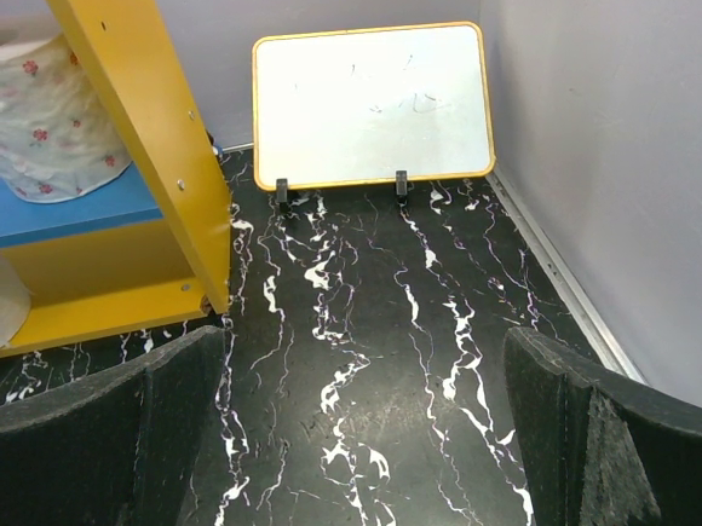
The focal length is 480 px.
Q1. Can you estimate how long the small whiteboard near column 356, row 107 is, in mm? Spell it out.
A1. Two hundred ninety-five millimetres.

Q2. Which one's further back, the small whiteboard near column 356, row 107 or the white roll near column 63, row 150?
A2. The small whiteboard.

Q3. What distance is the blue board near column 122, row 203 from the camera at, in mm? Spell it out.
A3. Three hundred ninety-three millimetres.

